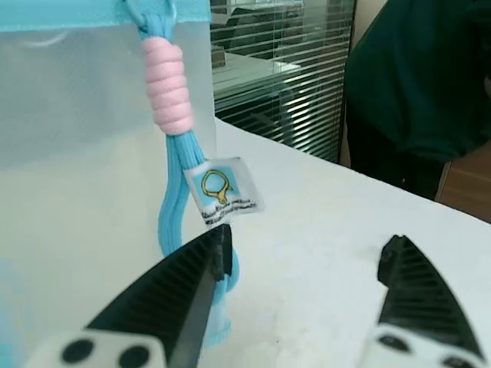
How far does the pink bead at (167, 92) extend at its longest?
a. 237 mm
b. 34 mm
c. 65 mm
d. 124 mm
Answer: b
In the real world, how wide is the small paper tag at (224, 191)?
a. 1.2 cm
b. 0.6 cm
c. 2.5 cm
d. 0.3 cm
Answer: c
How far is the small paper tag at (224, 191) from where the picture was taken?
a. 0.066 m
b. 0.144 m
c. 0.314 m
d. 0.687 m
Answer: b
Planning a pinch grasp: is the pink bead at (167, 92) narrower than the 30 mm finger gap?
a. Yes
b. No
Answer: a
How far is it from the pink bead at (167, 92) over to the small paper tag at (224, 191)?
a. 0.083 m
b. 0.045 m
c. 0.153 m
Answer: b
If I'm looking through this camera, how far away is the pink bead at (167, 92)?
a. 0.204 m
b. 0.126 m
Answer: b
